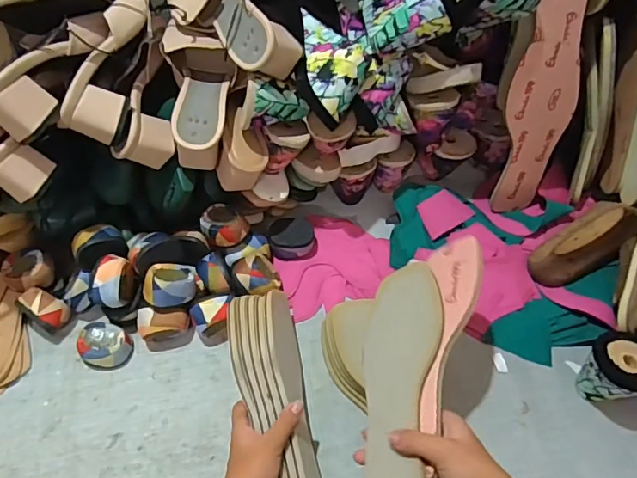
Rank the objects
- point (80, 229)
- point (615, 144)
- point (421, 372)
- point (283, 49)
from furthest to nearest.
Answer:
point (615, 144) → point (80, 229) → point (283, 49) → point (421, 372)

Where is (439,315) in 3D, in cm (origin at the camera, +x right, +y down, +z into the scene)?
(11.6, 7.3, 47.5)

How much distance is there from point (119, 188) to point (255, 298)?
219 millimetres

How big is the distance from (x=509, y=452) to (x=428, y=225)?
0.956 feet

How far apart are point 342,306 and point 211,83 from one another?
11.86 inches

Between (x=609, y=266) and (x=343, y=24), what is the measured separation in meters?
0.453

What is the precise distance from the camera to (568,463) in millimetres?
530

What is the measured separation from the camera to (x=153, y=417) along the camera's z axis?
556 millimetres

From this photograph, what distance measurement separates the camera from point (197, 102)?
546 millimetres

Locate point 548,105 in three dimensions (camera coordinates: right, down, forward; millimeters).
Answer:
(273, -159, 593)

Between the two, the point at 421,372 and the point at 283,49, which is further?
the point at 283,49

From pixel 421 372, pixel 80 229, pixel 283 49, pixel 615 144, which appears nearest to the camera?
pixel 421 372

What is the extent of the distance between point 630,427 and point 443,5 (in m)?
0.499

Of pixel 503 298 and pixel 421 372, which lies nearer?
pixel 421 372

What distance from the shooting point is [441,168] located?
2.354 ft

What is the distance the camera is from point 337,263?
2.176 ft

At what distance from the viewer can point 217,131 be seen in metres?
0.536

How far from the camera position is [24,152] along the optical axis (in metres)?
0.497

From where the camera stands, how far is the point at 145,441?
540mm

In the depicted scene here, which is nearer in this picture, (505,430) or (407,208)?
(505,430)

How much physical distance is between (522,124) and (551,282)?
204 millimetres

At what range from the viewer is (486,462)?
1.319 ft

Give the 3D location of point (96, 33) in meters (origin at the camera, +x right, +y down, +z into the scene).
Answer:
(-0.241, -0.222, 0.513)
